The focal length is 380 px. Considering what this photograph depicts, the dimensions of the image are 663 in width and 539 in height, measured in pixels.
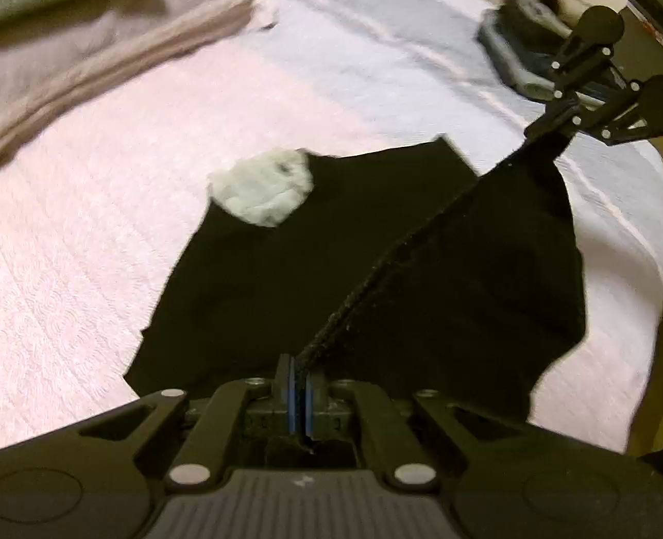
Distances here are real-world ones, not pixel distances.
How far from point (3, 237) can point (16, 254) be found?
0.118ft

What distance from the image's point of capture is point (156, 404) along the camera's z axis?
0.09m

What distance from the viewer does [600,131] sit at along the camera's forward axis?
0.23 m

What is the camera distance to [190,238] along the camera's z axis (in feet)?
1.14

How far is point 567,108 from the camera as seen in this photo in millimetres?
245

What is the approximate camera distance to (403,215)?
39.5cm

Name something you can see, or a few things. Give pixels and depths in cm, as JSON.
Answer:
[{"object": "black knit garment", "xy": [313, 264], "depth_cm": 35.3}, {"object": "pale pink quilted bedspread", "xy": [56, 264], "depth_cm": 31.4}]

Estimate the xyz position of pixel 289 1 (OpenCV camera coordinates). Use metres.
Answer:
(-0.077, -0.541, 0.635)

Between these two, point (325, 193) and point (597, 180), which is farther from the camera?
point (597, 180)

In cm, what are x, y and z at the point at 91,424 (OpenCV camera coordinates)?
(-5.7, 3.7, 7.3)

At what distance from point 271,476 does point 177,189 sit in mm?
376

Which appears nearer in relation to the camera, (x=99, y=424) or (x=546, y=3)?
(x=99, y=424)

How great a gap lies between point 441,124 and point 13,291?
1.914 feet

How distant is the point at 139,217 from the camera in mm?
359

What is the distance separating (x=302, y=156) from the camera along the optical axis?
1.367ft

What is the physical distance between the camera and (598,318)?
1.349 ft

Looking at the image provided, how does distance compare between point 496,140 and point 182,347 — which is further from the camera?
point 496,140

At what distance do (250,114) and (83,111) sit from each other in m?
0.24
